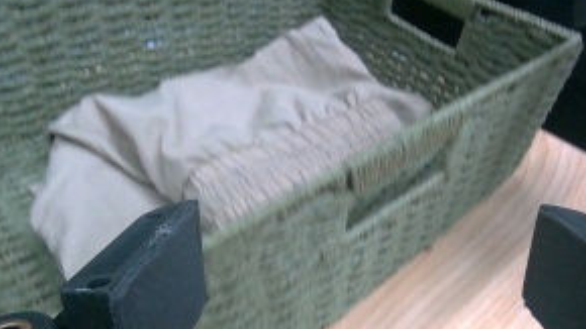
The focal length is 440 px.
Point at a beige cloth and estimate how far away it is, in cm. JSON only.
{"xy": [257, 118], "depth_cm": 34.9}
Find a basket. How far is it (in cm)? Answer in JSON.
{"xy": [17, 41], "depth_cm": 28.6}
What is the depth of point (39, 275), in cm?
25.3
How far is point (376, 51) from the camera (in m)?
0.430
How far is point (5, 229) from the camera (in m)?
0.272
